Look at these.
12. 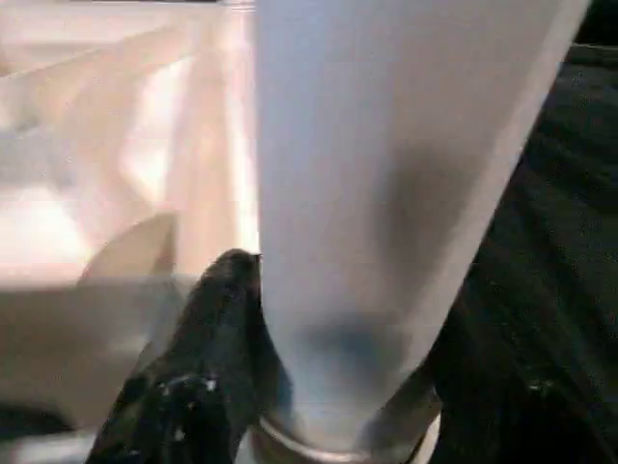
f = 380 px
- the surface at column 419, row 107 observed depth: 4.5 cm
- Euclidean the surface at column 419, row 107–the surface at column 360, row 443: 7.3 cm
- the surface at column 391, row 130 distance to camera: 4.6 cm
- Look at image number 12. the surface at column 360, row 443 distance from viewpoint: 8.4 cm
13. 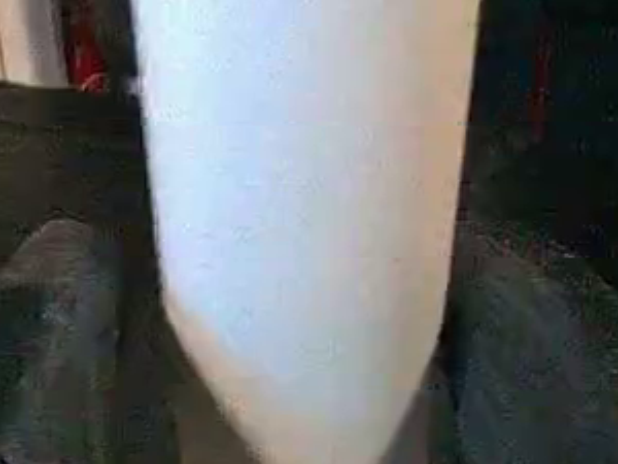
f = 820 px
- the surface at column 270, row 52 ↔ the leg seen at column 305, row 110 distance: 0.7 cm
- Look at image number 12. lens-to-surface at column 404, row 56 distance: 4.2 cm
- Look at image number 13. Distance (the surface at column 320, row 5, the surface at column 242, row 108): 1.3 cm
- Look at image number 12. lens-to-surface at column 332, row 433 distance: 8.2 cm
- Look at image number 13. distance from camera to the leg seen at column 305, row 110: 8.0 cm
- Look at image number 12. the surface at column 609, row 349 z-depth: 18.6 cm
